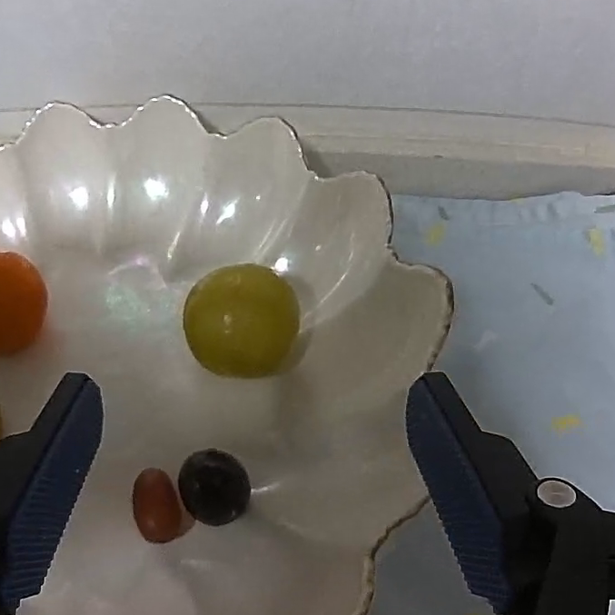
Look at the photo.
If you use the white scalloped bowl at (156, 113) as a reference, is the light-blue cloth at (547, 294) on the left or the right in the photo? right
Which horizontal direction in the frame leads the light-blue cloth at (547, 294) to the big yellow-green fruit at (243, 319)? left
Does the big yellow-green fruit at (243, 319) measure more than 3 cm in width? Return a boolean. true
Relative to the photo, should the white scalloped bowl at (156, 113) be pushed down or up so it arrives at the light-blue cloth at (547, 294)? down
